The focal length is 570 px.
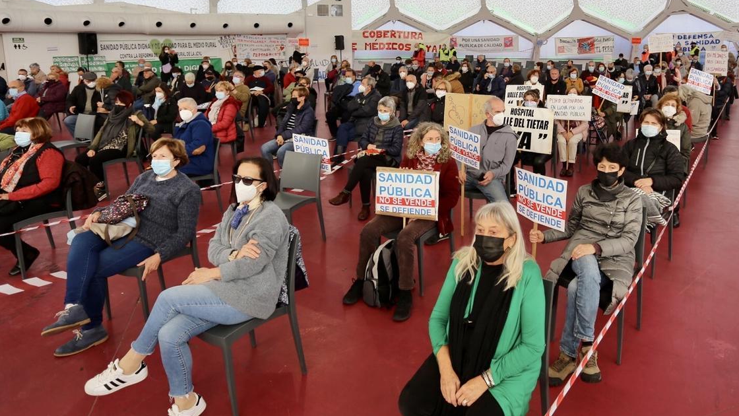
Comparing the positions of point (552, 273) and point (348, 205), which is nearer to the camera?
point (552, 273)

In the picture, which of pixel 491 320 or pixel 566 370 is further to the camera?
pixel 566 370

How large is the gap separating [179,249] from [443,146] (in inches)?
88.8

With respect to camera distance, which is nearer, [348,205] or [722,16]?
[348,205]

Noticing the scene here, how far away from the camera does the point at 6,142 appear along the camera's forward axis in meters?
5.67

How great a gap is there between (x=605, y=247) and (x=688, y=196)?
433cm

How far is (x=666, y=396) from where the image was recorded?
3.10 meters

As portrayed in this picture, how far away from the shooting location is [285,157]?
5.57 metres

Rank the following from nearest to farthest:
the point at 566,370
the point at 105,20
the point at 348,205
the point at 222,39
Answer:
the point at 566,370 < the point at 348,205 < the point at 105,20 < the point at 222,39

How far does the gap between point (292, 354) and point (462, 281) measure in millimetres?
1469

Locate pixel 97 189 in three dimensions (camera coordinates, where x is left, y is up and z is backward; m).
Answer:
(3.35, 0.23, -6.98)

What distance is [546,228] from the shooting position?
6060 millimetres

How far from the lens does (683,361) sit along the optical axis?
3434mm

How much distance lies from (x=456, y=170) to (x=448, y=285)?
229 cm

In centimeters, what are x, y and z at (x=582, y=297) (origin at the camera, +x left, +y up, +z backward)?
(-120, -50, -323)

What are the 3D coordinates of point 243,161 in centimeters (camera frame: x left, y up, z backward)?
(72, 27, -323)

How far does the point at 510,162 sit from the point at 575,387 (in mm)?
2831

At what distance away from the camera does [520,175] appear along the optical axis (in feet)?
12.8

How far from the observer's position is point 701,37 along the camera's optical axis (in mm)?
23484

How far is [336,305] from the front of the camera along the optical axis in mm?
4274

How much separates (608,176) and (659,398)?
128 cm

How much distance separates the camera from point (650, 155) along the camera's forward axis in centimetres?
482

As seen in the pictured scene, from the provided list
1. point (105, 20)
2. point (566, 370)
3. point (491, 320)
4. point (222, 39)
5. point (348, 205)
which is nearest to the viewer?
point (491, 320)
